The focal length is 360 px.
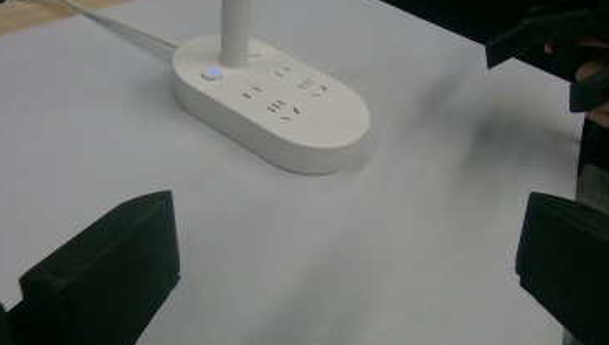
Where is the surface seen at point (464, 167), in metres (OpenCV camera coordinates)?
(0.146, -0.005, 0.322)

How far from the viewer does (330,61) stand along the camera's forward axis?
40.1 cm

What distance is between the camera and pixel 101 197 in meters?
0.24

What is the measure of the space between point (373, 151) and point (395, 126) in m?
0.05

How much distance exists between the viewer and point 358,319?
21.1 centimetres

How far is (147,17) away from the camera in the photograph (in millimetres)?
395

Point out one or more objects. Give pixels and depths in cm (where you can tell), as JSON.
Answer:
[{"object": "white cord", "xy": [127, 28]}, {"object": "small round button", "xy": [208, 73], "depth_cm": 29.0}]

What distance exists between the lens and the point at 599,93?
224mm

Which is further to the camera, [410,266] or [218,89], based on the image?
[218,89]

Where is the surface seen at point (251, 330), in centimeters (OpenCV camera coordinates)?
(-2.9, 8.7, 19.6)

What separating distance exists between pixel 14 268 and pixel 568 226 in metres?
0.25

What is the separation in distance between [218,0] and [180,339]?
0.40 m

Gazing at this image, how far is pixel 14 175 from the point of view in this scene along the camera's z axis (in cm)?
23.5

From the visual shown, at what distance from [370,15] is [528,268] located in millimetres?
488

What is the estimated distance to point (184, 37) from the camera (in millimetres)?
383

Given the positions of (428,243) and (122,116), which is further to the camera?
(122,116)

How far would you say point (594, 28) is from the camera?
273 millimetres

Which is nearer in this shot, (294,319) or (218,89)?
(294,319)
